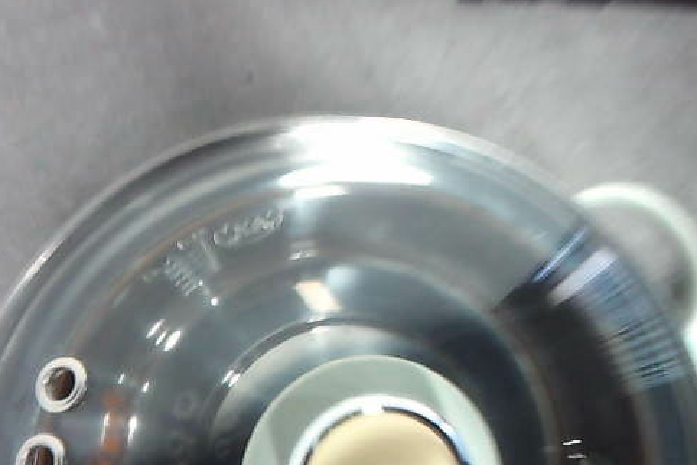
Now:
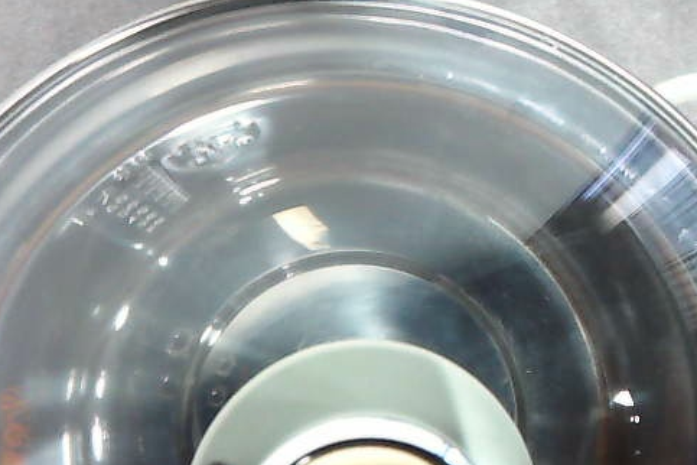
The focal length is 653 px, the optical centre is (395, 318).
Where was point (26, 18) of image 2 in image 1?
[79, 125]
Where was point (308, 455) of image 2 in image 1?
[340, 413]
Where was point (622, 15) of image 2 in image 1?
[559, 141]
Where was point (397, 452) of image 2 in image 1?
[399, 413]
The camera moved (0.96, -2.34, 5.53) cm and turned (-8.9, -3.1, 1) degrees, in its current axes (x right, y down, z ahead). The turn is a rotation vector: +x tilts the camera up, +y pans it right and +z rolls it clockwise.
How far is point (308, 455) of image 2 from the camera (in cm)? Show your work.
Same point in image 1: (340, 413)
Lens distortion: small
Corrected for the turn = (340, 413) rotated by (8.9, 3.1, -1) degrees = (377, 311)
Parallax in y = 311 - 455 = -144 px
Pixels from centre = 311 - 318 = -7 px
Depth = (focal length * move down - pixels from centre * move ahead) / parallax = (653 * (-2.34) - (-7) * 5.53) / (-144) = (-1528.02 - (-38.71)) / (-144) = -1489.31 / (-144) = 10.3 cm
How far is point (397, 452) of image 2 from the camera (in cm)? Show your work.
Same point in image 1: (399, 413)
Lens distortion: small
Corrected for the turn = (399, 413) rotated by (8.9, 3.1, -1) degrees = (435, 311)
Parallax in y = 311 - 452 = -141 px
Pixels from centre = 311 - 318 = -7 px
Depth = (focal length * move down - pixels from centre * move ahead) / parallax = (653 * (-2.34) - (-7) * 5.53) / (-141) = (-1528.02 - (-38.71)) / (-141) = -1489.31 / (-141) = 10.6 cm
